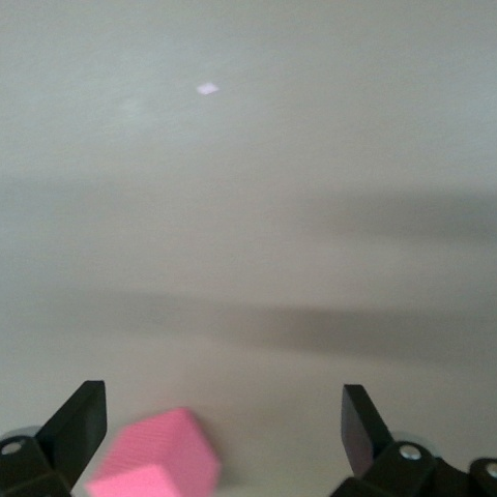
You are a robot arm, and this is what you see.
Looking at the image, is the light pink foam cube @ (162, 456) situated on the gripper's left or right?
Left
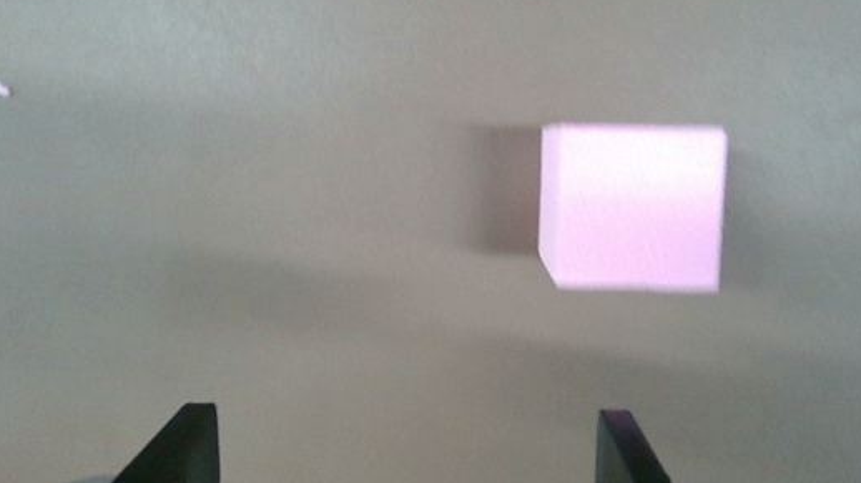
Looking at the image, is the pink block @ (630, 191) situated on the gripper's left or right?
Right
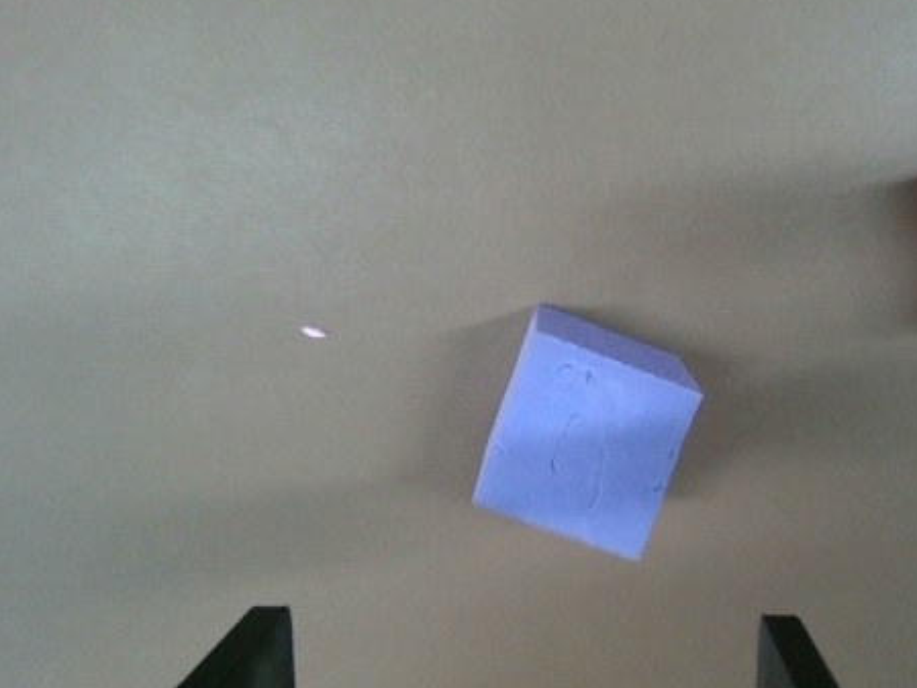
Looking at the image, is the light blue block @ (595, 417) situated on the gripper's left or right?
Right
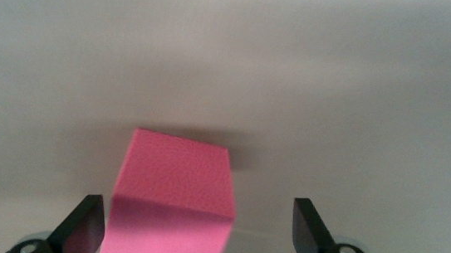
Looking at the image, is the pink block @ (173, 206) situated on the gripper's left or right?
Left
